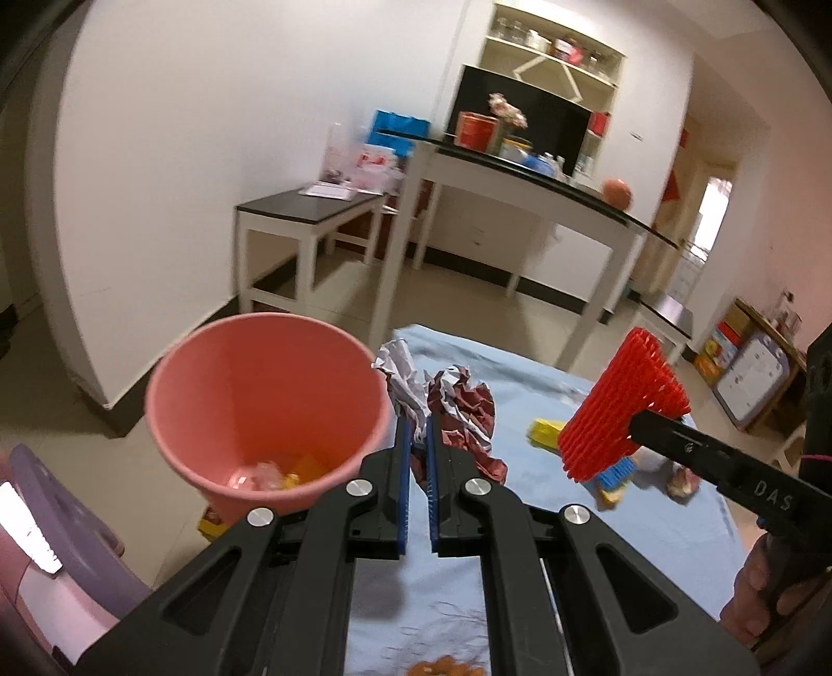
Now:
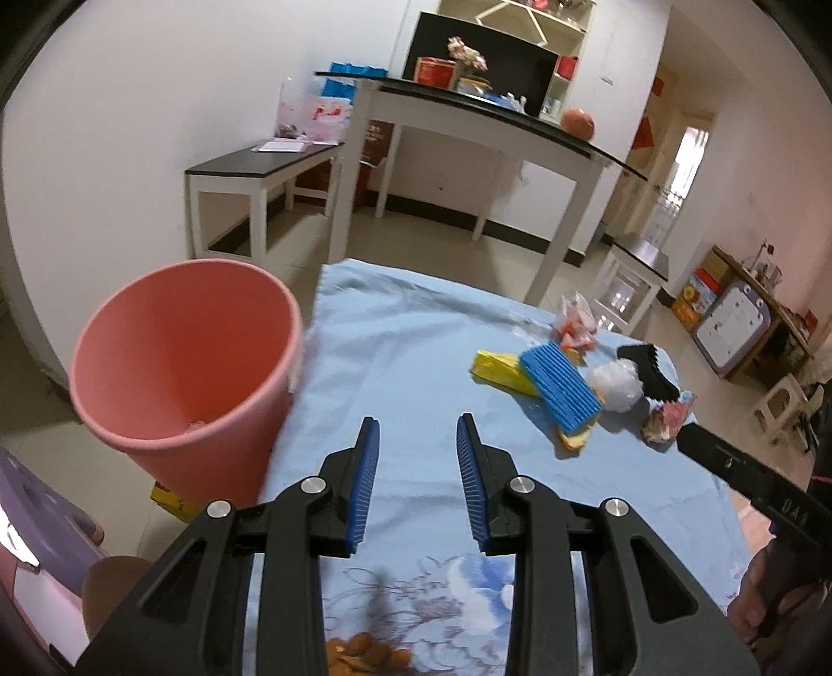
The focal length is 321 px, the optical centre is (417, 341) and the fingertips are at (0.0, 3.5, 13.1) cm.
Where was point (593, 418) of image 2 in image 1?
[627, 477]
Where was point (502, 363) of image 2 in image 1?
[555, 430]
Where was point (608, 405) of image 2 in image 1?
[640, 465]
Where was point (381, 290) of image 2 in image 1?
[448, 358]
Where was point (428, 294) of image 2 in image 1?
[490, 363]
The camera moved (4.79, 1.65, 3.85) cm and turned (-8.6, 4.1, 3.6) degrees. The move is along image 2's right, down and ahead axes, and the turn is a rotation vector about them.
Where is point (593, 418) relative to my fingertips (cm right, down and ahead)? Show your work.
Same point in image 1: (627, 477)
Lens distortion: too large to triangulate
Depth ≈ 26.6 cm
Right of the camera ≈ 16.7 cm
Down from the camera ≈ 7.3 cm
From the fingertips = (right, down, depth) − fingertips = (16.7, 7.3, 26.6) − (0.0, 3.5, 13.1) = (16.7, 3.8, 13.5) cm
Would closing now pinch that exact spot? no
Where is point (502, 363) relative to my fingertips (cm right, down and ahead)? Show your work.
Same point in image 1: (555, 430)
Lens distortion: too large to triangulate
Depth ≈ 28.8 cm
Right of the camera ≈ 7.8 cm
Down from the camera ≈ 2.0 cm
From the fingertips = (right, down, depth) − fingertips = (7.8, 2.0, 28.8) − (0.0, 3.5, 13.1) = (7.8, -1.5, 15.7) cm
Would closing now pinch that exact spot? no
